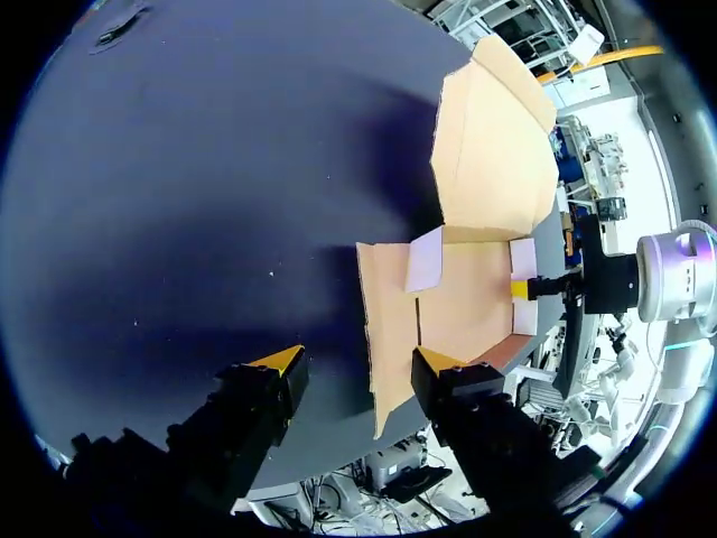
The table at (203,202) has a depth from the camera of 0.12 m.
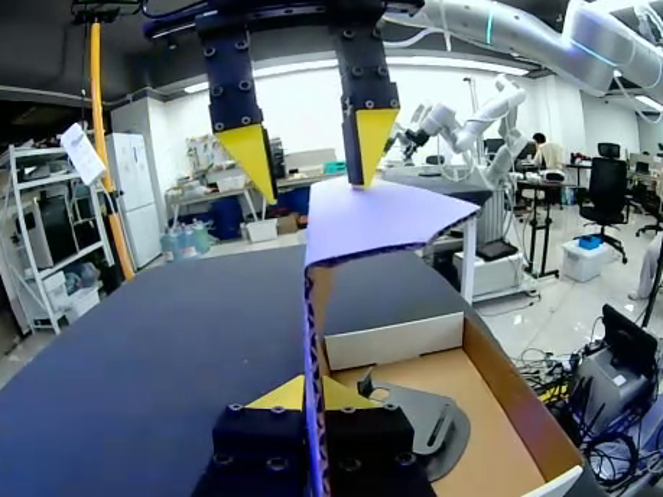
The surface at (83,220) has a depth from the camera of 2.70 m.
